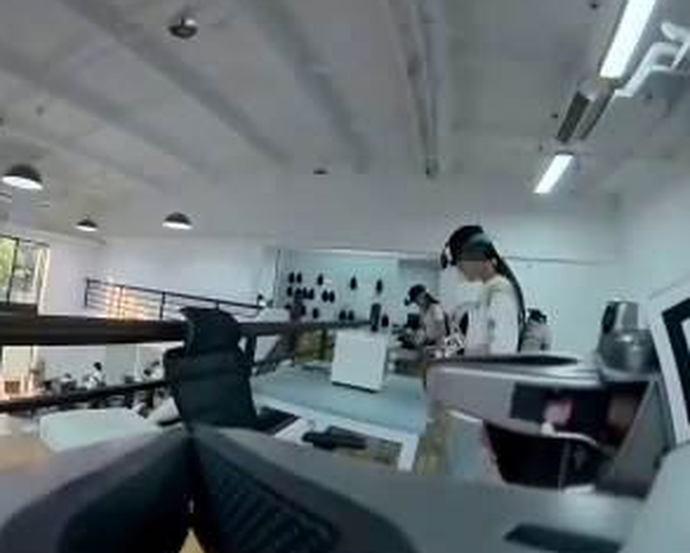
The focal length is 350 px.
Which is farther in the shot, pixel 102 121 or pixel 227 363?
pixel 102 121

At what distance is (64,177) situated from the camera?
4.91 m

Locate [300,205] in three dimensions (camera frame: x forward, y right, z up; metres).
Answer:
(6.042, -0.714, 1.196)

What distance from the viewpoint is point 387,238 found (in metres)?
5.91

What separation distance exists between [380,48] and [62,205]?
5.83m

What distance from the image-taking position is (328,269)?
620.6 cm

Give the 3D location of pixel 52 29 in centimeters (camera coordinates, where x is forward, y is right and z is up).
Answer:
(223.8, -267.0, 260.7)

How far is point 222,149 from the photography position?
17.519 ft

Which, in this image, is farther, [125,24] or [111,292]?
[111,292]

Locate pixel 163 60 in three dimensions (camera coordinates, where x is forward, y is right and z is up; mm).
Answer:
(3159, -1802, 2457)

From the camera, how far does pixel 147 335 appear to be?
1.04 m

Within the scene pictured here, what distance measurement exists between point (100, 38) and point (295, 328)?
11.499 feet

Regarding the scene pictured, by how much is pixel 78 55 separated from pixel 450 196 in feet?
18.11

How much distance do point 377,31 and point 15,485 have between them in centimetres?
371.8

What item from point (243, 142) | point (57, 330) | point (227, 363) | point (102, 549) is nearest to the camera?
point (102, 549)

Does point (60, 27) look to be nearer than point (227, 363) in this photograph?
No

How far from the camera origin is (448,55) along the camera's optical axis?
3156mm

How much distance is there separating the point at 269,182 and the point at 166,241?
2.16 m

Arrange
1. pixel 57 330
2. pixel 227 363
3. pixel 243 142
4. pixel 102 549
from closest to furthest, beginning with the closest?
1. pixel 102 549
2. pixel 57 330
3. pixel 227 363
4. pixel 243 142

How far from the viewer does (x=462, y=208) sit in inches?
226.49

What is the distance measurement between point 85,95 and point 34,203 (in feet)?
9.36

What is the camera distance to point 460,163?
5.63 meters

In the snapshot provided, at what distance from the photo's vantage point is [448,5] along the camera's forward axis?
2.54 metres
